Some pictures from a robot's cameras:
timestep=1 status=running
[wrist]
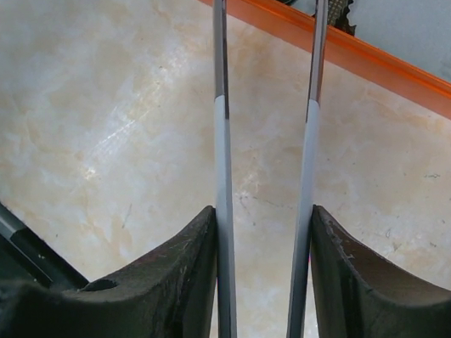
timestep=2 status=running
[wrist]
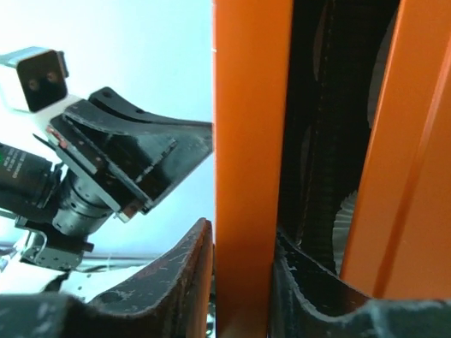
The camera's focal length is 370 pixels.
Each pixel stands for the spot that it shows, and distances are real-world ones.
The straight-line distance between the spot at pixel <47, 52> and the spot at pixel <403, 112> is 28.3 centimeters.
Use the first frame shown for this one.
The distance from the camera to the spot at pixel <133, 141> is 28.5 centimeters.
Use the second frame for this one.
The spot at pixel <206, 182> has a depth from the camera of 82.9 centimeters.
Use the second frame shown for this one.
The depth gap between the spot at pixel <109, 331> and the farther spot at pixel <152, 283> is 3.8 centimeters.
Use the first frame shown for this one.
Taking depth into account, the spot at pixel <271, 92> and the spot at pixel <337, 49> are 6.0 centimeters apart.
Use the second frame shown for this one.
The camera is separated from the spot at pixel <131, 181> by 29.3 centimeters.
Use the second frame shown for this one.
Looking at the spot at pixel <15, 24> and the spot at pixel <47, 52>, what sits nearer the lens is the spot at pixel <47, 52>.
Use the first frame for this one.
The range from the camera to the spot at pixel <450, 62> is 23.4 centimeters.
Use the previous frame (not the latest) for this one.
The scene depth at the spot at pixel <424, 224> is 24.7 centimeters.
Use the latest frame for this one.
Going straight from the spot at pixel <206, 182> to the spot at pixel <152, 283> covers 74.7 centimeters.
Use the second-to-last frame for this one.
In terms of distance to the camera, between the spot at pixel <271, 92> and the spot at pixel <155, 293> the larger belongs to the spot at pixel <271, 92>.
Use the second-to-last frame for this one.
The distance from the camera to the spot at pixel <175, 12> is 27.4 centimeters.
